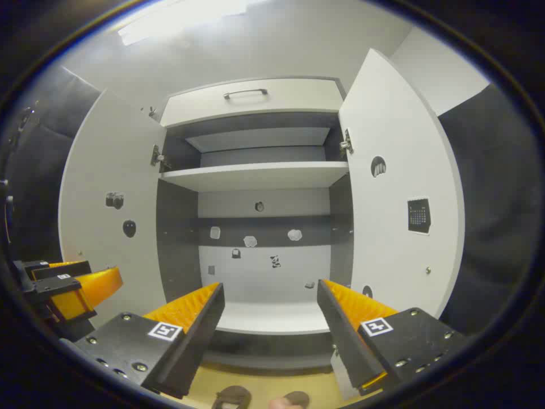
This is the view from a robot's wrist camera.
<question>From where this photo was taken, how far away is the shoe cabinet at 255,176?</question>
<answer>43.4 centimetres</answer>
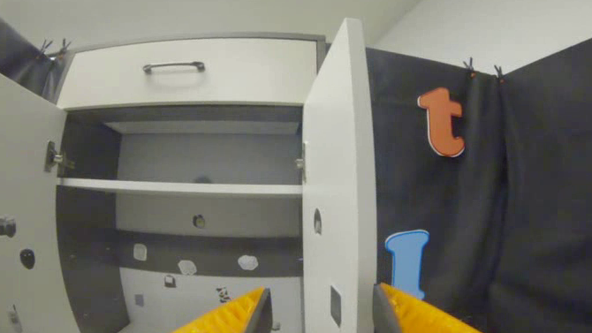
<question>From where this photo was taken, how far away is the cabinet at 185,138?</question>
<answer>68.9 centimetres</answer>
